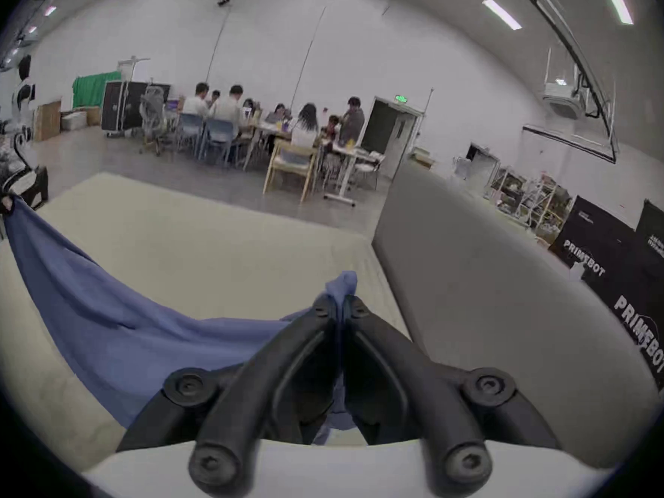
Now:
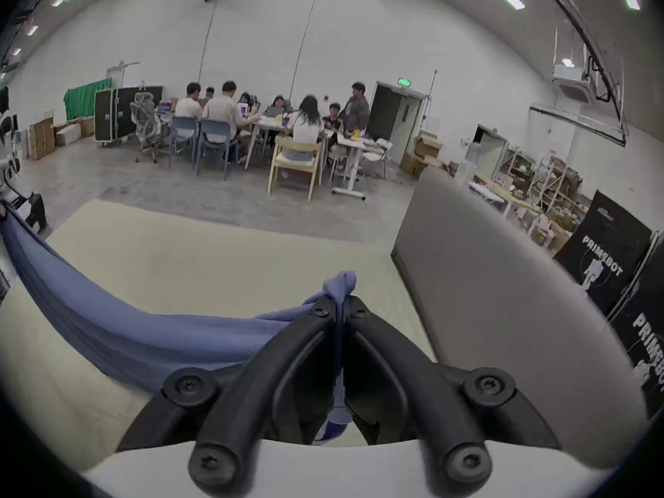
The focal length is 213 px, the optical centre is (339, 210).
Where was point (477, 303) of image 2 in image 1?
[441, 265]
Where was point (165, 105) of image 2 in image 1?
[172, 102]
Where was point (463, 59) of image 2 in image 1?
[459, 79]
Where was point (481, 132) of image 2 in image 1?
[473, 150]
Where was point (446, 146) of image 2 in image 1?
[439, 162]
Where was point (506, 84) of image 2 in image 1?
[500, 104]
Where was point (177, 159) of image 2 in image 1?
[179, 155]
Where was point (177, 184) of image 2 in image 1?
[178, 176]
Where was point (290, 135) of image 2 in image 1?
[288, 139]
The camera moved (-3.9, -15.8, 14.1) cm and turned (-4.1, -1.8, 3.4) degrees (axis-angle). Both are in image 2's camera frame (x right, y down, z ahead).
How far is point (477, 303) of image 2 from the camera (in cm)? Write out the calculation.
In image 1: (441, 265)
Lens distortion: too large to triangulate
Depth ≈ 51.1 cm
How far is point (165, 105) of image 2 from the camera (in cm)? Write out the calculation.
In image 1: (172, 102)
Lens distortion: too large to triangulate
Depth ≈ 273.2 cm
